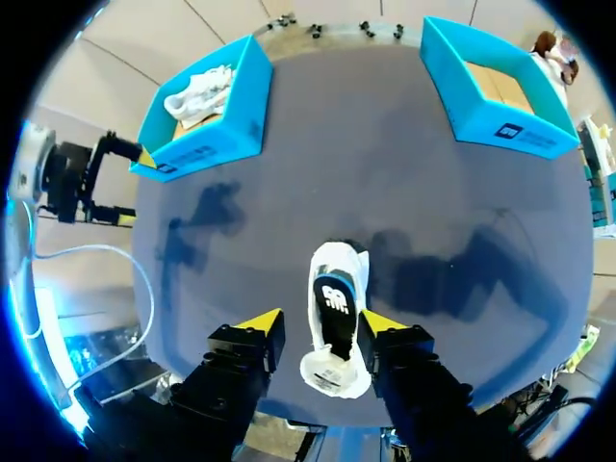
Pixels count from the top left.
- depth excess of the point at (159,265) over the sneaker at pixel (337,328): 18 cm
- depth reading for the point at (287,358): 36 cm
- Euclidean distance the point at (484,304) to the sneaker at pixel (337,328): 30 cm
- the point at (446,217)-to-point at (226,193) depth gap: 10 cm
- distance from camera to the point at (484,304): 29 cm
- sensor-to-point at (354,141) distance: 35 cm
